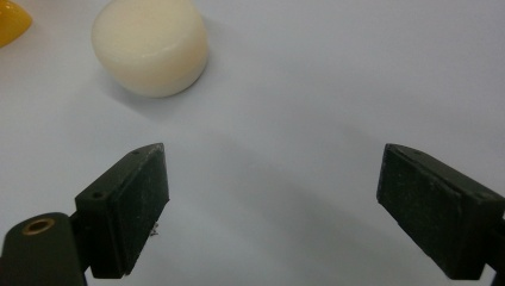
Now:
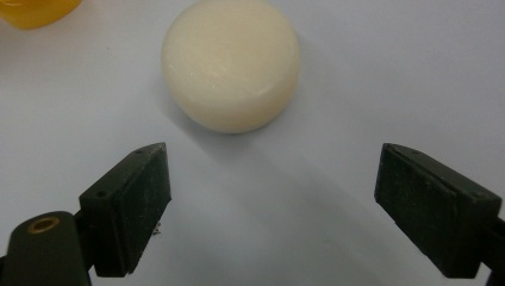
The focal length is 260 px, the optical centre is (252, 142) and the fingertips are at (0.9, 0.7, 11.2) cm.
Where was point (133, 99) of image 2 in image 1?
[81, 90]
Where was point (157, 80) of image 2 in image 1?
[99, 72]
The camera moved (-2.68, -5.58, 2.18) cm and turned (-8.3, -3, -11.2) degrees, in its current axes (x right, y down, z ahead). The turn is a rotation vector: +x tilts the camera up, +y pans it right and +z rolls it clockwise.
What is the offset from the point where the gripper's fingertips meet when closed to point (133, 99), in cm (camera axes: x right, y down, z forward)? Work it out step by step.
Match in image 1: (81, 90)
Lens distortion: small
Corrected for the turn = (81, 90) rotated by (8.3, 3, 11.2) degrees = (109, 20)
Shift in y = 20 − 99 = -79 px
Pixels from centre = 20 − 142 = -122 px
Depth = (focal length × move down − pixels from centre × move ahead) / shift = (260 × (-5.58) − (-122) × 2.18) / (-79) = (-1450.8 − (-265.96)) / (-79) = -1184.84 / (-79) = 15.0 cm
Right of the camera = (x − centre x) × depth / focal length = (133 − 252) × 15.0 / 260 = -6.9 cm
Down from the camera = (y − centre y) × depth / focal length = (99 − 142) × 15.0 / 260 = -2.5 cm
From the fingertips = (right, down, depth) − fingertips = (-6.9, -2.5, 15.0) − (0.9, 0.7, 11.2) = (-7.8, -3.2, 3.8) cm
Is that point where the fingertips would close? no
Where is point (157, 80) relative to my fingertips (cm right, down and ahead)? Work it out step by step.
Match in image 1: (99, 72)
Lens distortion: small
Corrected for the turn = (99, 72) rotated by (8.3, 3, 11.2) degrees = (129, 4)
Shift in y = 4 − 80 = -76 px
Pixels from centre = 4 − 142 = -138 px
Depth = (focal length × move down − pixels from centre × move ahead) / shift = (260 × (-5.58) − (-138) × 2.18) / (-76) = (-1450.8 − (-300.84)) / (-76) = -1149.96 / (-76) = 15.1 cm
Right of the camera = (x − centre x) × depth / focal length = (157 − 252) × 15.1 / 260 = -5.5 cm
Down from the camera = (y − centre y) × depth / focal length = (80 − 142) × 15.1 / 260 = -3.6 cm
From the fingertips = (right, down, depth) − fingertips = (-5.5, -3.6, 15.1) − (0.9, 0.7, 11.2) = (-6.4, -4.3, 3.9) cm
Is that point where the fingertips would close? no
